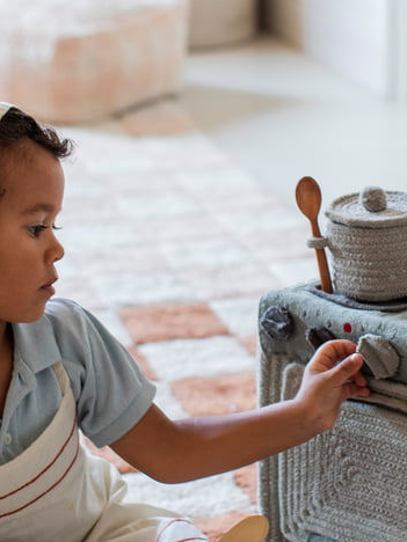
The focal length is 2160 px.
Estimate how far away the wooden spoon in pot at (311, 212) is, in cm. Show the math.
Edge pixels: (308, 176), (322, 290)
True size ≈ 10.8 cm
Size in pixels = √((322 − 308)² + (290 − 176)²) = 115 px
Depth = focal length × true size ÷ size in pixels = 2160 × 10.8 ÷ 115 = 202.9 cm
